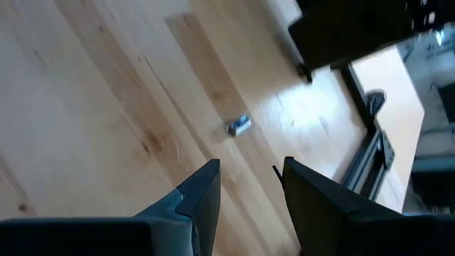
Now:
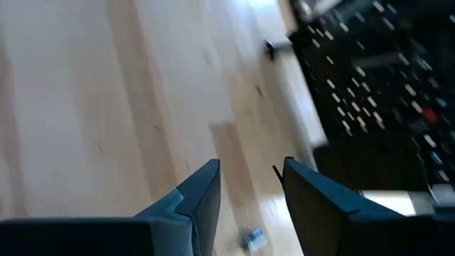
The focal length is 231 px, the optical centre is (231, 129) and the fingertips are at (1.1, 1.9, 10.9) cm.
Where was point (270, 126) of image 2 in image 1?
[236, 12]
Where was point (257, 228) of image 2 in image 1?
[243, 114]
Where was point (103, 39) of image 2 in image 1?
out of view
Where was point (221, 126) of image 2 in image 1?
[178, 19]
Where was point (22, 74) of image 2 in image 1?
out of view
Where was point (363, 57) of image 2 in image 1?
out of view
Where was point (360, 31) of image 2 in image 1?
out of view
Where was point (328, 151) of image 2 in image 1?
[303, 24]
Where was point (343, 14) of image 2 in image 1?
out of view
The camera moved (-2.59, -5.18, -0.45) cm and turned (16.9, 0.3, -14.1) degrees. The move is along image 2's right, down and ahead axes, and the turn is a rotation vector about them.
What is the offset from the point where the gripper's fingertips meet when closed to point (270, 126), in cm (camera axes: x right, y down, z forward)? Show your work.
Match in image 1: (236, 12)
Lens distortion: small
Without the rotation = (236, 12) rotated by (-16.9, -0.3, 14.1) degrees = (252, 92)
Parallax in y = 92 - 126 = -34 px
Pixels from centre = 92 - 129 = -37 px
Depth = (focal length × move down - pixels from centre × move ahead) / parallax = (231 × (-5.18) - (-37) × (-0.45)) / (-34) = (-1196.58 - 16.65) / (-34) = -1213.23 / (-34) = 35.7 cm
Right of the camera = (x - centre x) × depth / focal length = (270 - 231) × 35.7 / 231 = 6.0 cm
Down from the camera = (y - centre y) × depth / focal length = (126 - 129) × 35.7 / 231 = -0.5 cm
From the fingertips = (right, down, depth) - fingertips = (6.0, -0.5, 35.7) - (1.1, 1.9, 10.9) = (4.9, -2.4, 24.8) cm
Would closing now pinch that exact spot? no
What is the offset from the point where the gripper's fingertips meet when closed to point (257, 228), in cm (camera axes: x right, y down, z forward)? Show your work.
Match in image 1: (243, 114)
Lens distortion: small
Without the rotation = (243, 114) rotated by (-16.9, -0.3, 14.1) degrees = (237, 186)
Parallax in y = 186 - 228 = -42 px
Pixels from centre = 186 - 129 = 57 px
Depth = (focal length × move down - pixels from centre × move ahead) / parallax = (231 × (-5.18) - 57 × (-0.45)) / (-42) = (-1196.58 - (-25.65)) / (-42) = -1170.93 / (-42) = 27.9 cm
Right of the camera = (x - centre x) × depth / focal length = (257 - 231) × 27.9 / 231 = 3.1 cm
Down from the camera = (y - centre y) × depth / focal length = (228 - 129) × 27.9 / 231 = 12.0 cm
From the fingertips = (right, down, depth) - fingertips = (3.1, 12.0, 27.9) - (1.1, 1.9, 10.9) = (2.0, 10.1, 17.0) cm
Would closing now pinch that exact spot? no
